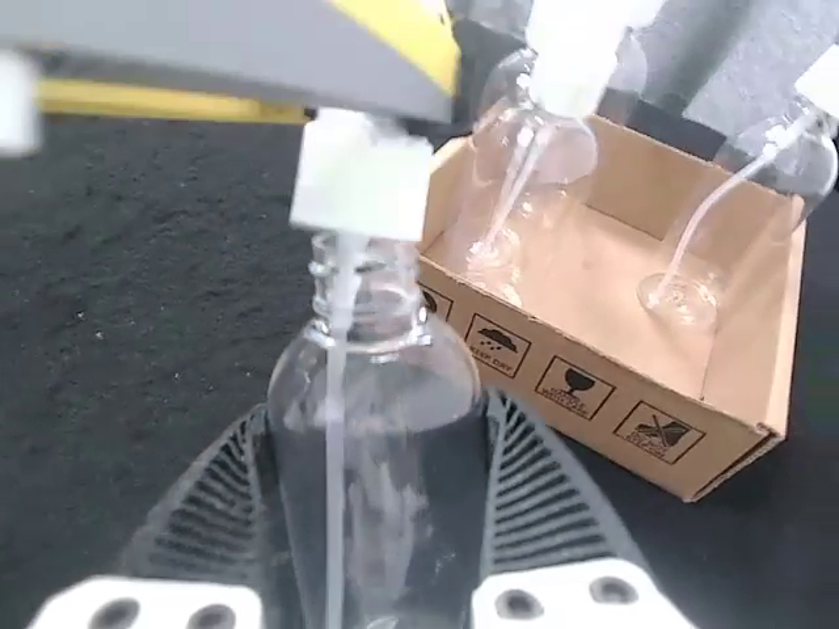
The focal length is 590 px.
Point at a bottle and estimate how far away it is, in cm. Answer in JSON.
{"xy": [784, 153], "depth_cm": 22.1}
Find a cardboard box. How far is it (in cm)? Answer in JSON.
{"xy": [683, 406], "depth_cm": 19.3}
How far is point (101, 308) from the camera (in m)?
0.23
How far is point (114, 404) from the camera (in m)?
0.21
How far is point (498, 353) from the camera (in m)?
0.22
